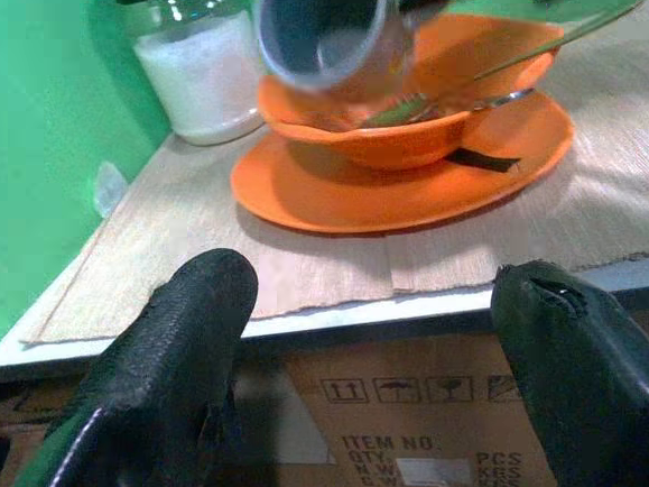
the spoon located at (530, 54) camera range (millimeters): 255
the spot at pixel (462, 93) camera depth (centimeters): 29
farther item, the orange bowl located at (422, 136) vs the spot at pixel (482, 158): spot at pixel (482, 158)
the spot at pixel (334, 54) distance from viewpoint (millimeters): 269
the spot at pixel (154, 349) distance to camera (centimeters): 6
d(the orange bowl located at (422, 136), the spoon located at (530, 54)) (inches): 3
